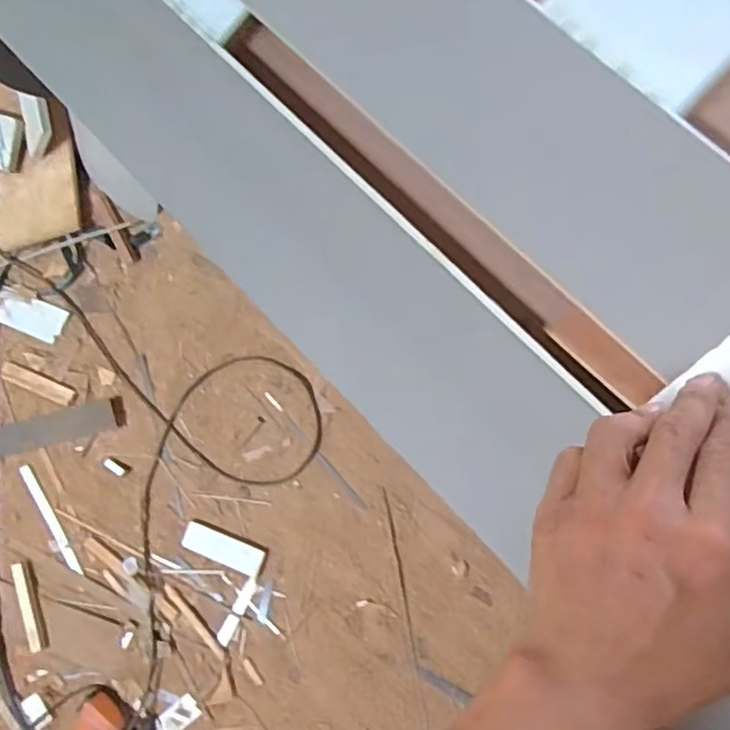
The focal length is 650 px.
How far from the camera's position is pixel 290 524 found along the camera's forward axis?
1.26 m

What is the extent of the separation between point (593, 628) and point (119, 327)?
1.30 m

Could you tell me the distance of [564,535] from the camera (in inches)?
11.01

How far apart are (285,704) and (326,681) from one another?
10.0 centimetres

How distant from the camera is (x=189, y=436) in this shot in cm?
132.4

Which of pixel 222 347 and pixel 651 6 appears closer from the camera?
pixel 651 6

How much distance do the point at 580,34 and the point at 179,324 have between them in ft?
3.65

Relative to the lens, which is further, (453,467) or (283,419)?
(283,419)

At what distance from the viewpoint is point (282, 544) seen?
126.2cm

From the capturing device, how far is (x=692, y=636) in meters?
0.25

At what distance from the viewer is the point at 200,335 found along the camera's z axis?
1353 millimetres

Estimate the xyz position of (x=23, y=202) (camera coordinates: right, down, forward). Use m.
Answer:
(-0.753, -0.352, 1.445)

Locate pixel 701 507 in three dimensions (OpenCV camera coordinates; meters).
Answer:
(0.134, 0.058, 0.257)

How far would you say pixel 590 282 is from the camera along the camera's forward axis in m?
0.48

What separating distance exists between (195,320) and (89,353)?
0.858 ft

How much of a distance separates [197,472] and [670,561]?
1176mm

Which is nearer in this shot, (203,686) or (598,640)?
(598,640)

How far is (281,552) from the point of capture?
125.9 cm

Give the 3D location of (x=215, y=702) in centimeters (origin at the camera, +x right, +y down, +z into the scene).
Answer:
(-30.2, 68.1, 122.6)

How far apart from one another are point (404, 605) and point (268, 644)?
28.4cm

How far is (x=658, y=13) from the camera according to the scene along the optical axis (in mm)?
377

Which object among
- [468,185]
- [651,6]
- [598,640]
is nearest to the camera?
[598,640]

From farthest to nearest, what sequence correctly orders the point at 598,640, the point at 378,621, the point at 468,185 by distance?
the point at 378,621 → the point at 468,185 → the point at 598,640
